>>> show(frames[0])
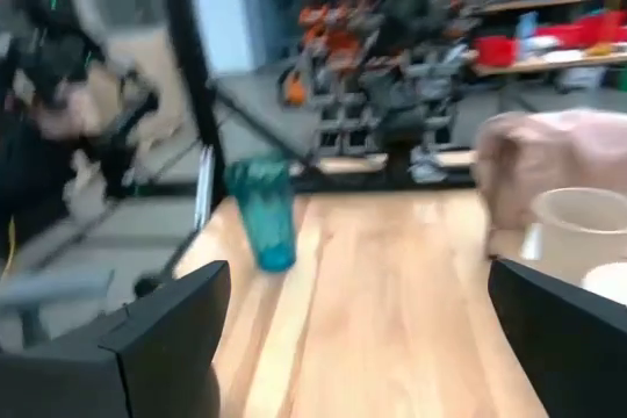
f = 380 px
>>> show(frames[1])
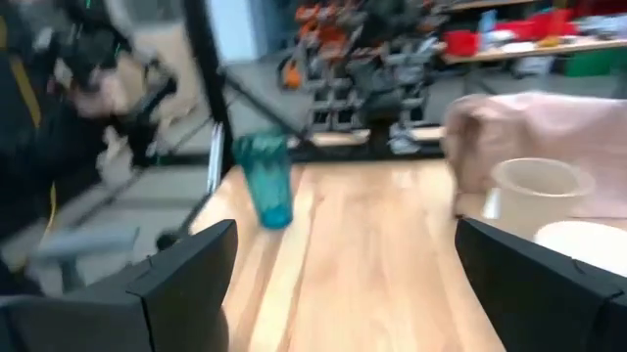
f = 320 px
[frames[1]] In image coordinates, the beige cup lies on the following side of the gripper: right.
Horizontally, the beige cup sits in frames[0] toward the right.
